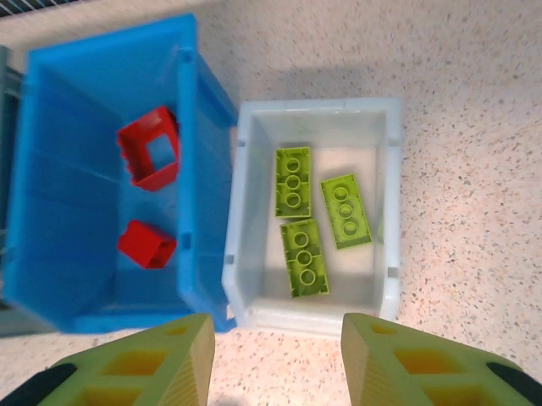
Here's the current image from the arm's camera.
> Going 7 inches along the direction the fingers point: short of the blue container at pixel (77,127) still? Answer yes or no.
Yes.
> Going 6 inches along the direction the fingers point: short of the red brick at pixel (146,244) still? Answer yes or no.
Yes.
> Going 7.9 inches along the direction the fingers point: short of the white tray at pixel (246,212) still? Answer yes or no.
No.
> Estimate how far the blue container at pixel (77,127) sits to the left or right of the gripper tips. Measure in inches.
Left 7.3 inches.
> From the wrist camera, does the red brick at pixel (146,244) show up left or right of the gripper?
Left.
> so is the white tray at pixel (246,212) left of the tool tip or what
Answer yes or no.
Yes.
